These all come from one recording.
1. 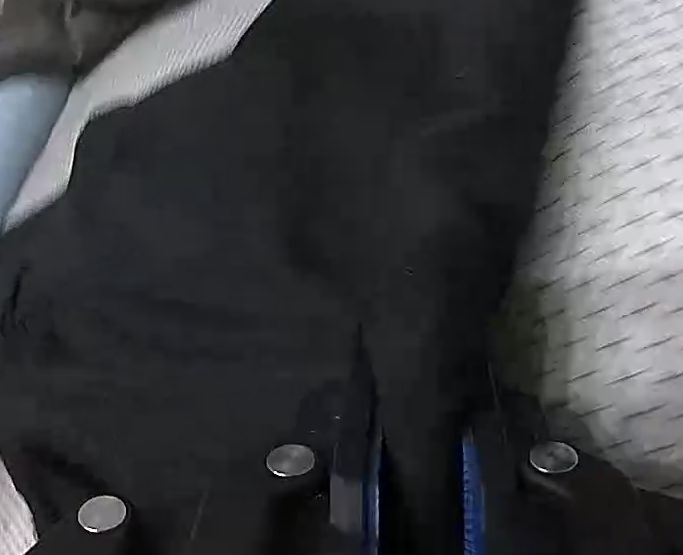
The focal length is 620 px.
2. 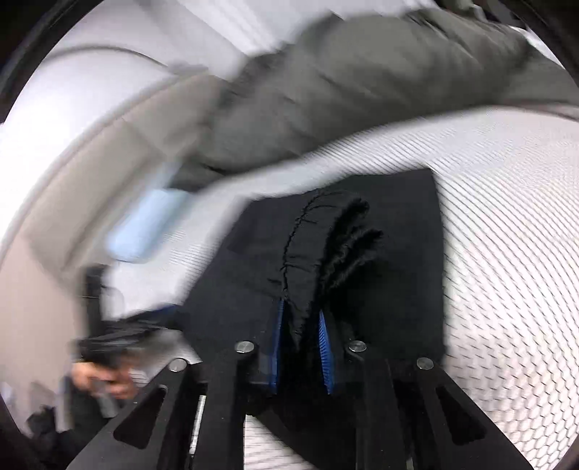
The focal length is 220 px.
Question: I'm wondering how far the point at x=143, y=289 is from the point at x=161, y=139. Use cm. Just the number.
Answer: 104.1

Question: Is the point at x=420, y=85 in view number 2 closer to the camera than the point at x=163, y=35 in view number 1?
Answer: yes

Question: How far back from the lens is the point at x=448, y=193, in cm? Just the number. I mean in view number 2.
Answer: 20.7

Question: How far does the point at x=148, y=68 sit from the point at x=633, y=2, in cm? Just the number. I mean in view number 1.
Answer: 46.6

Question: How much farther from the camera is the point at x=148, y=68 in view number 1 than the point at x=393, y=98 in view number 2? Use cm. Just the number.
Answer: 21.2

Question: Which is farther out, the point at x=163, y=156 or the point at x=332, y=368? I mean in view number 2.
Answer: point at x=163, y=156

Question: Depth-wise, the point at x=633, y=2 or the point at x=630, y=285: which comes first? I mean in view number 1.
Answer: point at x=630, y=285

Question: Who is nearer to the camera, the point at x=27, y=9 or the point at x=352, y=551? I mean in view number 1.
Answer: point at x=352, y=551

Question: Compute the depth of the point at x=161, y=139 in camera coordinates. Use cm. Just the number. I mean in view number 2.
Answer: 106.0

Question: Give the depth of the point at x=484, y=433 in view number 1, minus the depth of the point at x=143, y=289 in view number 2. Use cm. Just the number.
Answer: -39.6

